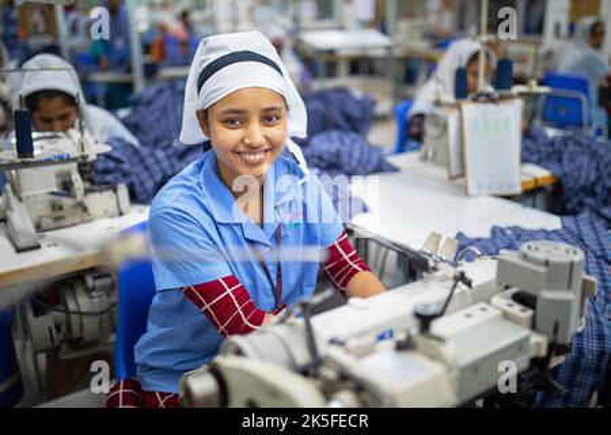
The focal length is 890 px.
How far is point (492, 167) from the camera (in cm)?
371.3
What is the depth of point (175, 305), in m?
2.551
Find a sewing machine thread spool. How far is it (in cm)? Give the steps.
Location: (23, 133)
Edge pixels: (22, 109), (26, 158)
Size in the image = √((26 - 22)² + (158 - 109)²) = 49 px
Physical size ≈ 16.0 cm
Distance = focal length × physical size / size in the image = 890 × 16.0 / 49 = 290.6 cm
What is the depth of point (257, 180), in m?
2.604
